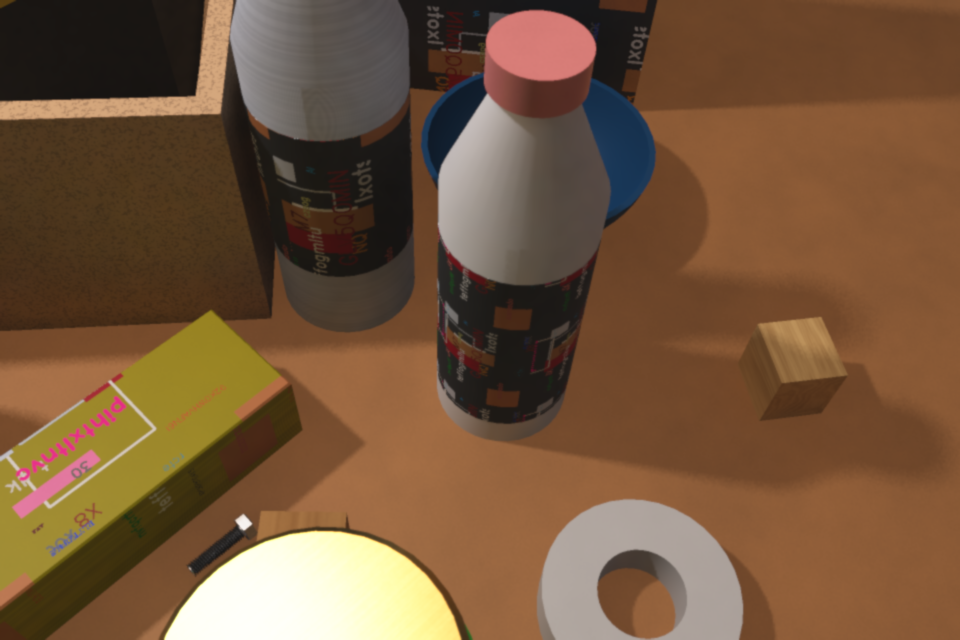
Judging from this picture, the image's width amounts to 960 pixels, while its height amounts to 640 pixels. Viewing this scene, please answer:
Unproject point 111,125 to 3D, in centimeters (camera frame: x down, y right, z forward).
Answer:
(-6.6, -12.5, 30.8)

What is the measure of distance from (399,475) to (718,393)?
142mm

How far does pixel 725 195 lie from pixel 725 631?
0.755 feet

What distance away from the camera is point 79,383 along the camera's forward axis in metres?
0.382

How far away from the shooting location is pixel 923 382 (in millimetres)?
400

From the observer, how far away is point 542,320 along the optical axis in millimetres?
306

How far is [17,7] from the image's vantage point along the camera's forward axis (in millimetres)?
387

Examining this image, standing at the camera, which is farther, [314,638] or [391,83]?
[391,83]

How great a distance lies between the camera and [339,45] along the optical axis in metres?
0.284

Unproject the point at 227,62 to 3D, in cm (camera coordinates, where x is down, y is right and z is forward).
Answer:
(-9.3, -9.1, 32.6)

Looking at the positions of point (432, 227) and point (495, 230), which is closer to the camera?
point (495, 230)

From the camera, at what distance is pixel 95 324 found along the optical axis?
0.397 metres

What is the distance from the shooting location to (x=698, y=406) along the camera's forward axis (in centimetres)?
38.8

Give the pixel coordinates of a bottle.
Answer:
(519, 230)

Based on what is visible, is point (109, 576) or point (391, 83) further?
point (109, 576)

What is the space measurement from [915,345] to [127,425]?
1.109ft

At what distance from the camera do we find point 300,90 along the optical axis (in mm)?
291

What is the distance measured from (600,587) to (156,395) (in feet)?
0.594
